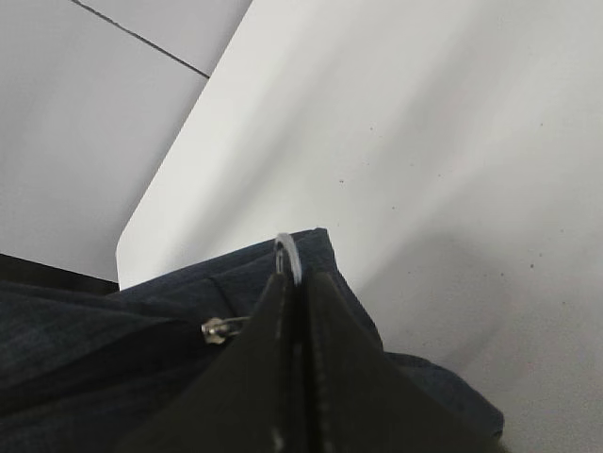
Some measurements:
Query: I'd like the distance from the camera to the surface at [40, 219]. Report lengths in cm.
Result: Estimated at 77.0 centimetres.
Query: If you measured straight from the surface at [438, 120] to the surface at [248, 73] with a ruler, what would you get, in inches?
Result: The distance is about 14.1 inches.
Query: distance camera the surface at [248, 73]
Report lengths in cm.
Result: 60.8 centimetres or so.
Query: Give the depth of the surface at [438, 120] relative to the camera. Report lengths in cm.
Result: Looks like 31.3 centimetres.
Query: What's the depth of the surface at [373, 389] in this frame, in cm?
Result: 7.1 centimetres.
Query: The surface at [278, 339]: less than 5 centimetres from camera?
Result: No.
